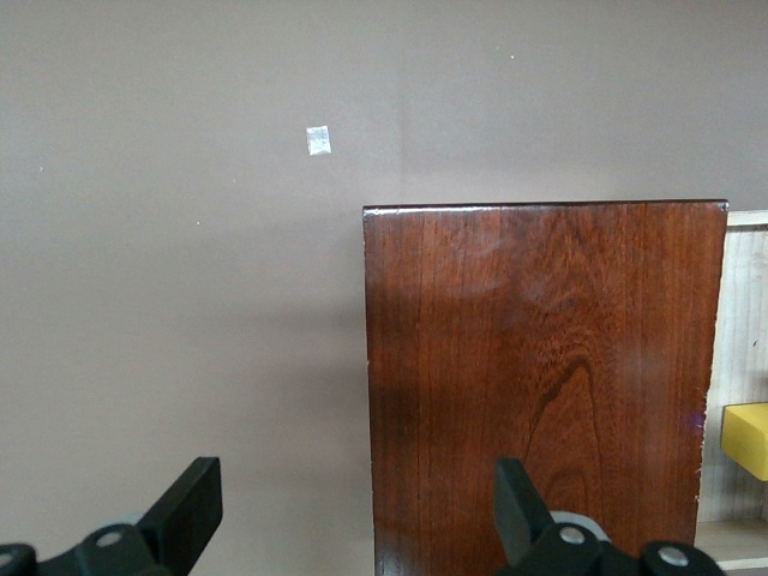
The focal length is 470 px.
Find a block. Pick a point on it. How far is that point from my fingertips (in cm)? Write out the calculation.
Where the fingertips would meet: pixel (358, 469), depth ≈ 16.4 cm
Block: pixel (747, 439), depth ≈ 41.8 cm
Forward = object depth - fingertip depth = 41.8 - 16.4 = 25.4 cm
Right of the fingertips ≈ 33.6 cm
Down from the fingertips ≈ 7.1 cm
Straight-line distance = √(forward² + right² + down²) = √(25.4² + 33.6² + 7.1²) = 42.7 cm
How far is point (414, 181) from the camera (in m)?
0.518
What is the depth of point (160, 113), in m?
0.503
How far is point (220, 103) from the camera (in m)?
0.502
